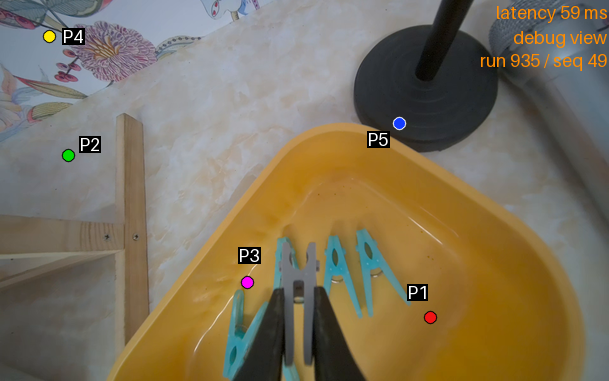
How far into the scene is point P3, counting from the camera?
I'd estimate 18.2 centimetres.

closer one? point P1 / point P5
I'd say point P1.

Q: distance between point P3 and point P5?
Just about 17.9 centimetres.

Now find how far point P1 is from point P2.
About 43.7 centimetres, straight-line.

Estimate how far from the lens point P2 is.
It's roughly 28.2 centimetres from the lens.

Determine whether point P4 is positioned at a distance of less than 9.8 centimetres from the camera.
no

